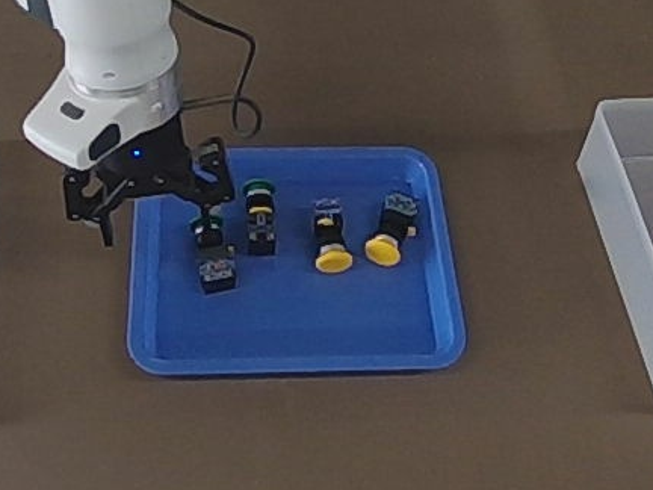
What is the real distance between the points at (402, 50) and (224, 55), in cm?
22.6
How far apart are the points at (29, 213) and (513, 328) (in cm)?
53.1
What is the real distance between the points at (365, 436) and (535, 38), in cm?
57.5
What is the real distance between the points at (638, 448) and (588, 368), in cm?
8.6
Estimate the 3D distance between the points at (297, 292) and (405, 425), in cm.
17.3
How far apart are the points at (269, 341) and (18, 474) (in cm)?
26.9
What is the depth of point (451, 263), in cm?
97.2
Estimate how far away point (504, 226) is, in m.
1.03
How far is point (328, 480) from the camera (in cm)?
86.1
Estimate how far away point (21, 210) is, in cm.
102.5
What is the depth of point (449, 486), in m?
0.86
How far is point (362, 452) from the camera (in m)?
0.88
